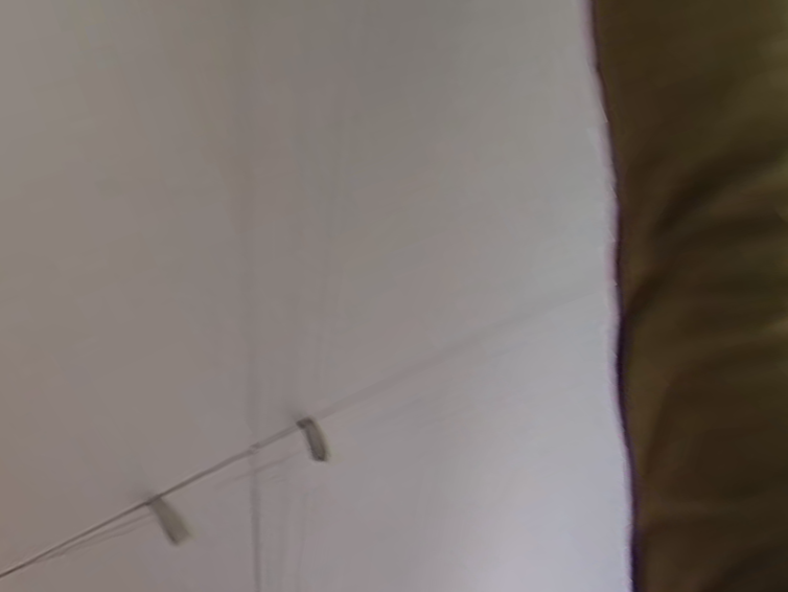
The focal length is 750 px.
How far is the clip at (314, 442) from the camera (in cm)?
50.6
